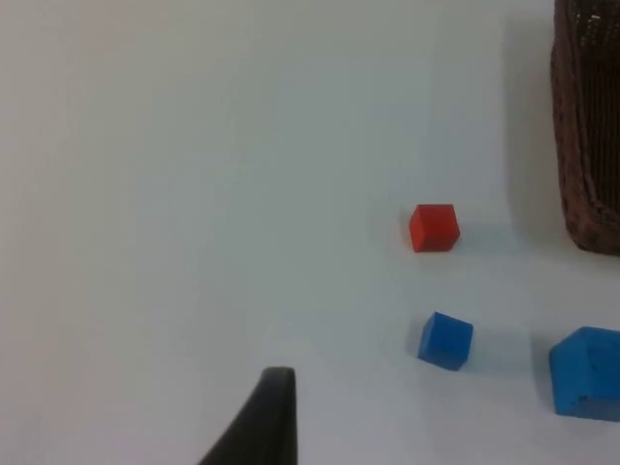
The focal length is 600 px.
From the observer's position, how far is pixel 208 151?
505 mm

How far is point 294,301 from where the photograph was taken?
44.3cm

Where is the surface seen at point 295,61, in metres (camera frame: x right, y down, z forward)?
(-0.014, -0.162, 0.576)

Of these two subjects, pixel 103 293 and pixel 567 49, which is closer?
pixel 103 293

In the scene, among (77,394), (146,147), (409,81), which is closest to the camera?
(77,394)

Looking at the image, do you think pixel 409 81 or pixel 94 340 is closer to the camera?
pixel 94 340

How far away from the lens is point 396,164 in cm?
52.5

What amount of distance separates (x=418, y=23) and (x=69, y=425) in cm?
49.5

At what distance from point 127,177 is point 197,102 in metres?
0.10

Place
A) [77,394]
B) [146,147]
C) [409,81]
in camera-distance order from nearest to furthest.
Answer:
[77,394] → [146,147] → [409,81]

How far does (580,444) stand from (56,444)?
344 millimetres

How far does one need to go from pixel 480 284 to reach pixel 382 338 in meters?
0.10

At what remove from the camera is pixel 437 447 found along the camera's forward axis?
0.40m

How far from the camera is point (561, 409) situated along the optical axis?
418 millimetres

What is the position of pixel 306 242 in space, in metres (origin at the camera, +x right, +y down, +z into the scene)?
(-0.003, 0.008, 0.471)

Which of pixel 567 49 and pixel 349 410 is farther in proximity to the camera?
pixel 567 49

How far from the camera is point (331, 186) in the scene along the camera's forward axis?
503mm

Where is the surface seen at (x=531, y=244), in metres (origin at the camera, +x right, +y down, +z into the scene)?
(0.182, 0.010, 0.499)

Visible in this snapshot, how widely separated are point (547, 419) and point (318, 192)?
24.1 centimetres

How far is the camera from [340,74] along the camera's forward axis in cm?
57.4

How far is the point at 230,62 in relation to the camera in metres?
0.56

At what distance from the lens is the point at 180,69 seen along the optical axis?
549 millimetres

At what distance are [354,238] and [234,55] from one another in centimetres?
21.9
